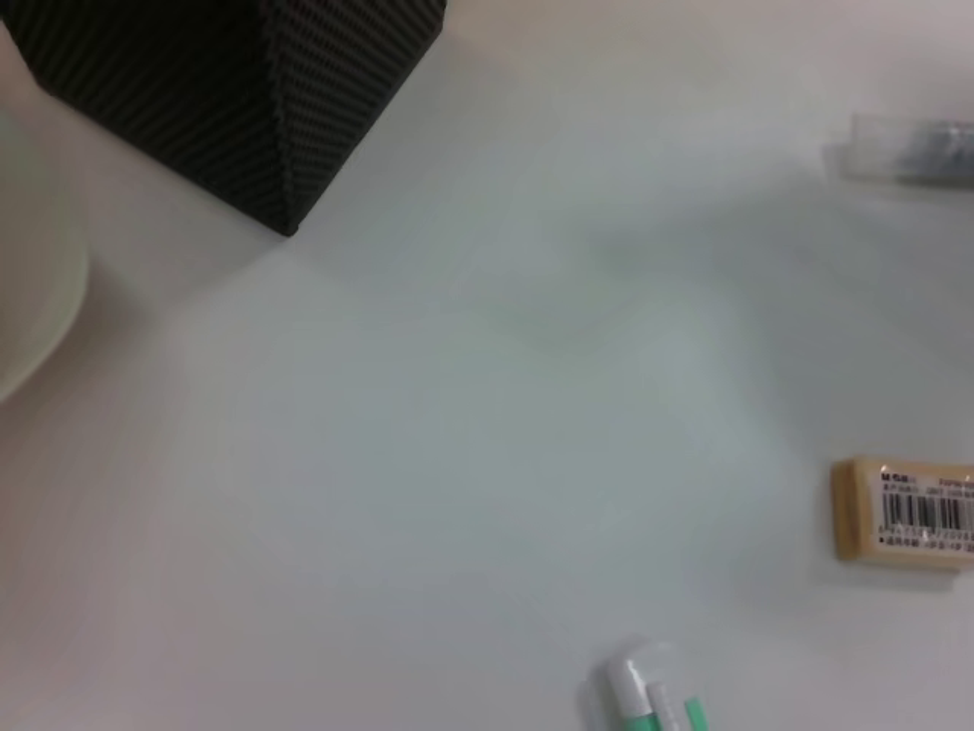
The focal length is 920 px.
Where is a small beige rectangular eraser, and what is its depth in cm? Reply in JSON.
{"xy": [903, 515], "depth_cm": 20.1}
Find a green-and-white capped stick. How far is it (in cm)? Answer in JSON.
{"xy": [647, 698], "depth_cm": 18.8}
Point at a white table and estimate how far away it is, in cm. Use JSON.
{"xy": [487, 395], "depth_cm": 20.9}
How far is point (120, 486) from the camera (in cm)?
19.4
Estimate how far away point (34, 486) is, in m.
0.19
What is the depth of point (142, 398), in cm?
20.0
